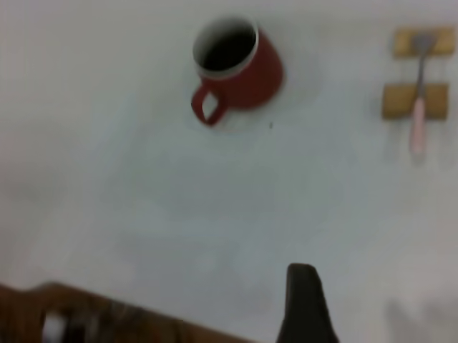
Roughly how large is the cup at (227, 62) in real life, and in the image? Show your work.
Actual span ≈ 10.6 cm
Edges: (210, 22), (247, 109)
Span in pixels = sqrt((247 - 210)^2 + (109 - 22)^2) = 95 px
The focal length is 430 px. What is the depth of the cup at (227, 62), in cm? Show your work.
Depth = focal length * actual span / span in pixels = 430 * 10.6 / 95 = 48.0 cm
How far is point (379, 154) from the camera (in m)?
0.455
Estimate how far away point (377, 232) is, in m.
0.431
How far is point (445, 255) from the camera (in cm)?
40.2
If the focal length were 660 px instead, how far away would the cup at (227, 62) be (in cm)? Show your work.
Depth = focal length * actual span / span in pixels = 660 * 10.6 / 95 = 73.6 cm
